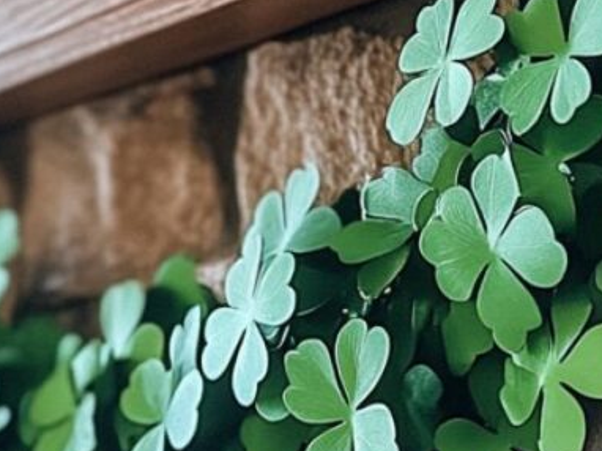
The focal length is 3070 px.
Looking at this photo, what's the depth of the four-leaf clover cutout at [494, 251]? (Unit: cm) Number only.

162.9

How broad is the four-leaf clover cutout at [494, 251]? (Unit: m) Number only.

0.067

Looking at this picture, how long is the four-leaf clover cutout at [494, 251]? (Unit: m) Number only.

0.097

